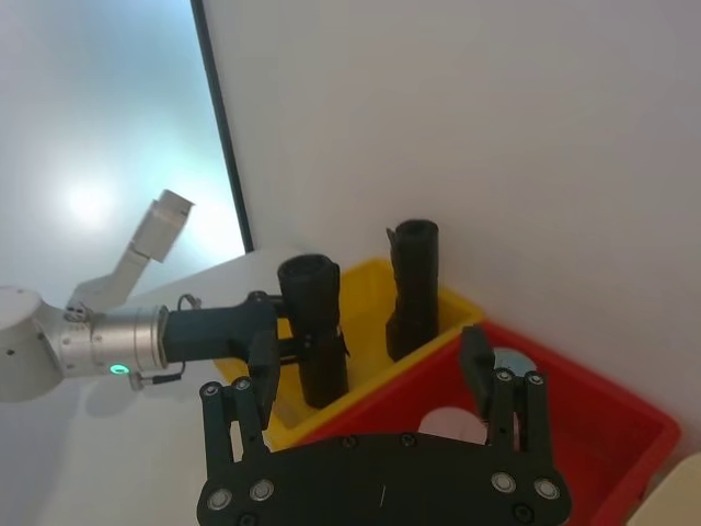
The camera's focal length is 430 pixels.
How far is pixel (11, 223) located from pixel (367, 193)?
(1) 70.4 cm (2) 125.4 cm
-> 1
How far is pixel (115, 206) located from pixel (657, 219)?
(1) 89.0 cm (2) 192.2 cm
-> 1
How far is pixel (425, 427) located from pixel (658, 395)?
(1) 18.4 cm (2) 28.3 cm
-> 1
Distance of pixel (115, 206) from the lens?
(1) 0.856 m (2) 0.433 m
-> 1
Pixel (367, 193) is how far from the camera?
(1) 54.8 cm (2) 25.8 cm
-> 1
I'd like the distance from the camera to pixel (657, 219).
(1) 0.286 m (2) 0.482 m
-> 1
